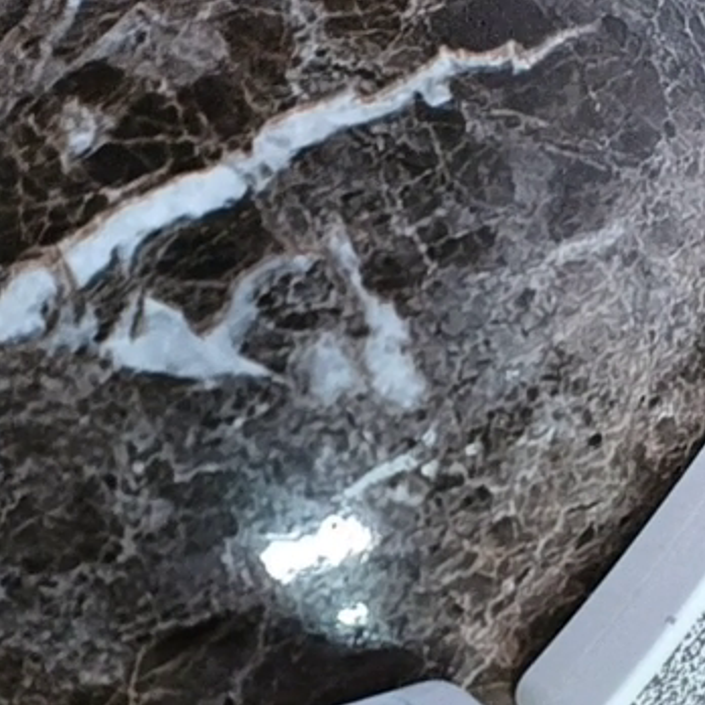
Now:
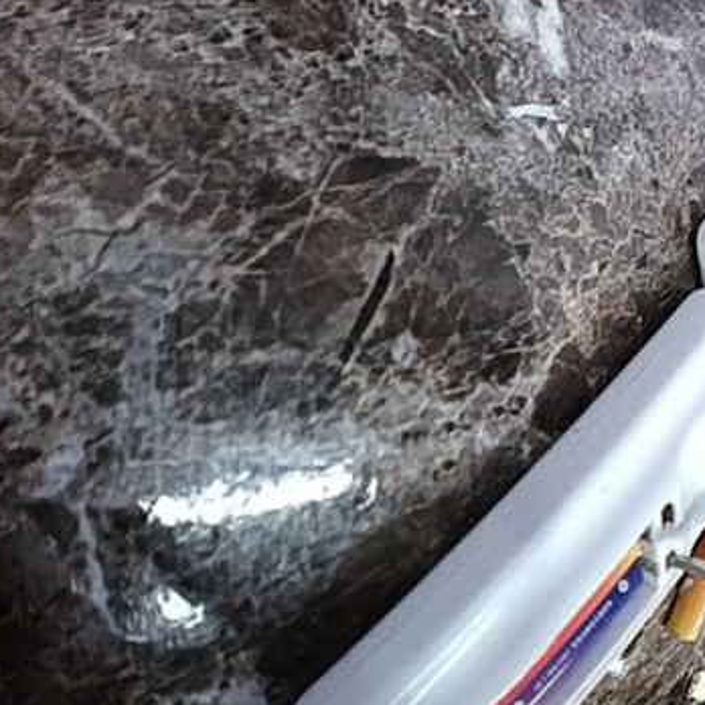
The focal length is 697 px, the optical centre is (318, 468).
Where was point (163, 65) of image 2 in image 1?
out of view
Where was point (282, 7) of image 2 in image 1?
[28, 539]
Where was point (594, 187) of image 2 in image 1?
[493, 504]
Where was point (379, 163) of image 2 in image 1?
[188, 633]
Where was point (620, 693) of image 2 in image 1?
out of view
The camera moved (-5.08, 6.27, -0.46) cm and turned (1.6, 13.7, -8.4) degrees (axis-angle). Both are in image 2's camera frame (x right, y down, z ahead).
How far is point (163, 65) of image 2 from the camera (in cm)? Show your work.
Same point in image 1: out of view, so can't triangulate
Depth by eye ≈ 7.0 cm
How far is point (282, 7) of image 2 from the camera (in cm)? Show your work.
Same point in image 1: (28, 539)
Lens distortion: too large to triangulate
Depth by eye ≈ 7.5 cm
